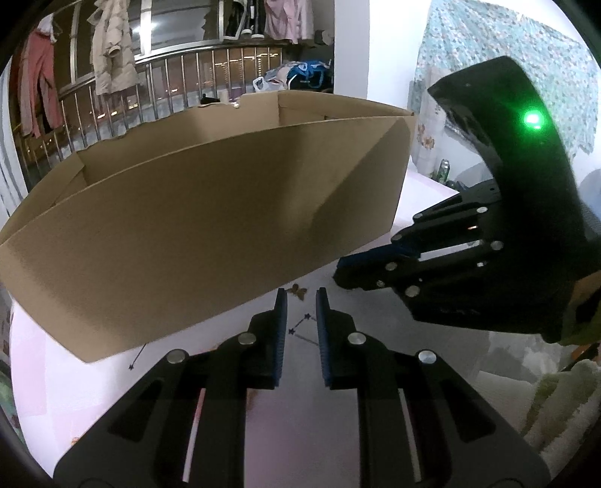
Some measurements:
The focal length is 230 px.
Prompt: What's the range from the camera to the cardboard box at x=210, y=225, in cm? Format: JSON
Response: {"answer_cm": 10.1}

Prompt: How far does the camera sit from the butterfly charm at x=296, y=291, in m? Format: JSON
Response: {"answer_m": 0.159}

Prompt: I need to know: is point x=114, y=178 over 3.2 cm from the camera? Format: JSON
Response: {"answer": true}

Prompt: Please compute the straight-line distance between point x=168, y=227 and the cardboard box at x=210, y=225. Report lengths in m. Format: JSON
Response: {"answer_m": 0.020}

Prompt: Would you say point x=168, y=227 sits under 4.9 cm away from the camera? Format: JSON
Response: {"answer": false}

